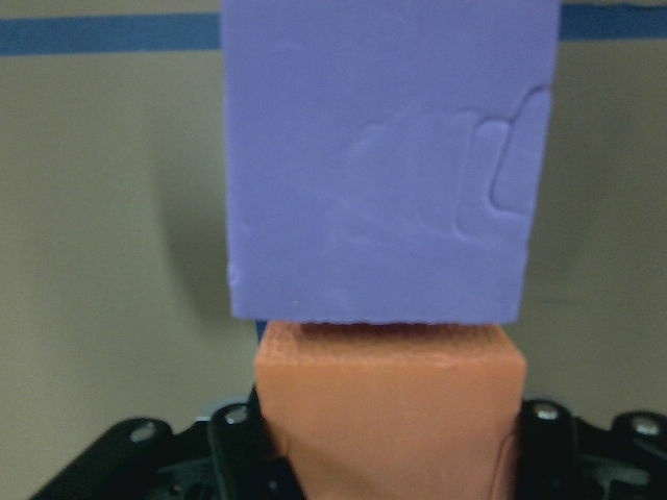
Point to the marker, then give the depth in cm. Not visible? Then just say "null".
null
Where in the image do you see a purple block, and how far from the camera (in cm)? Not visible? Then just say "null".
380,157, 9cm
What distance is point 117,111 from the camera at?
15cm.
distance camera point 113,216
15cm.
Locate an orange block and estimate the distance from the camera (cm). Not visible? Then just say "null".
390,406, 11cm
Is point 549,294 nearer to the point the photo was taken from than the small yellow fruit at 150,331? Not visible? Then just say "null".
null
